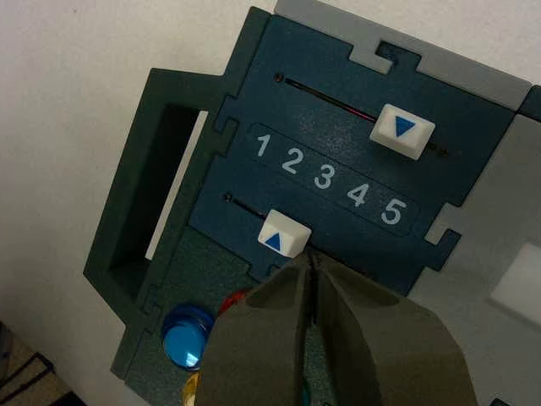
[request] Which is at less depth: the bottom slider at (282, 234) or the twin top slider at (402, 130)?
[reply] The twin top slider
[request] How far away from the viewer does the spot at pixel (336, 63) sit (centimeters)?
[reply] 13.8 centimeters
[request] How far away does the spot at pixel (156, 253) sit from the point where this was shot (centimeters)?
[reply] 18.1 centimeters
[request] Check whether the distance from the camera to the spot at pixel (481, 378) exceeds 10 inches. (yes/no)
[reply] No
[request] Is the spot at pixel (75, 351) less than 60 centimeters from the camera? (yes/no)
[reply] Yes
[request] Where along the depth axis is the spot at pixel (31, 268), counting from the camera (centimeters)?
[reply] 35.0 centimeters
